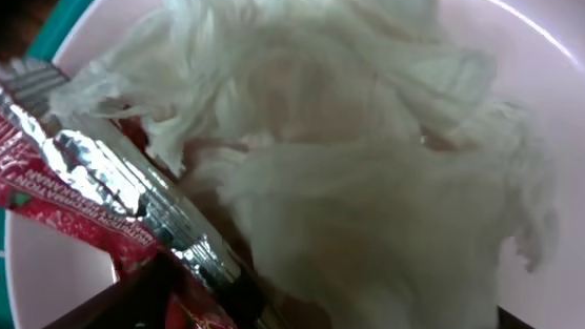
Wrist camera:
(1) i need the depth for the point at (197, 84)
Answer in a sentence.
Solution: Along the camera's viewing axis, the point at (197, 84) is 8.3 centimetres out.
(2) Can you estimate how far the point at (98, 7) is from the point at (97, 83)? Answer in a sentence.
Solution: The 3D distance between the point at (97, 83) and the point at (98, 7) comes to 2.1 centimetres.
(3) In this picture, how far from the camera is the point at (529, 240)? Answer in a sentence.
Solution: The z-distance from the camera to the point at (529, 240) is 9.3 centimetres.
(4) I'd like the distance from the camera to the point at (82, 36). Answer in a sentence.
Solution: From the lens, the point at (82, 36) is about 8.3 centimetres away.
(5) the depth at the point at (98, 7)? Answer in a sentence.
Solution: The distance between the camera and the point at (98, 7) comes out to 8.2 centimetres.
(6) From this vantage point, how far off is the point at (468, 46)? Answer in a sentence.
Solution: From where the picture was taken, the point at (468, 46) is about 8.7 centimetres away.
(7) Checking: how far is the point at (97, 83) from my camera right now? Answer in a sentence.
Solution: From the lens, the point at (97, 83) is about 7.7 centimetres away.
(8) Determine the distance from the point at (82, 36) to the point at (529, 240). Answer in a sentence.
Solution: Measured in 3D, the distance from the point at (82, 36) to the point at (529, 240) is 12.8 centimetres.
